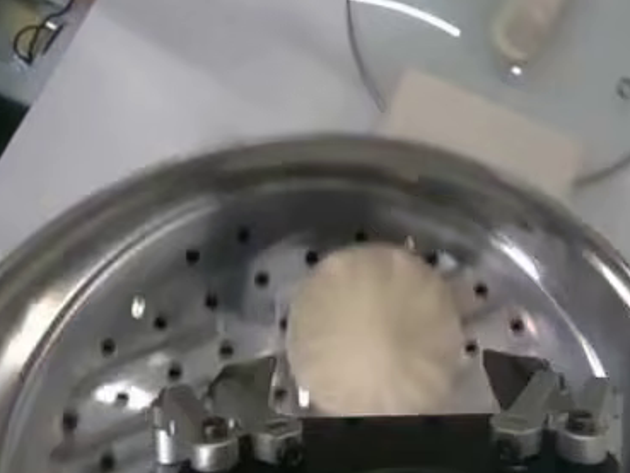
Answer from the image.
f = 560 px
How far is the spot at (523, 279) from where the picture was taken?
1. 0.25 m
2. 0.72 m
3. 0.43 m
1
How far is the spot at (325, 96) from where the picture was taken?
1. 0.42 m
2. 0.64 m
1
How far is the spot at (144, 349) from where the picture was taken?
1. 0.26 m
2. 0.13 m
1
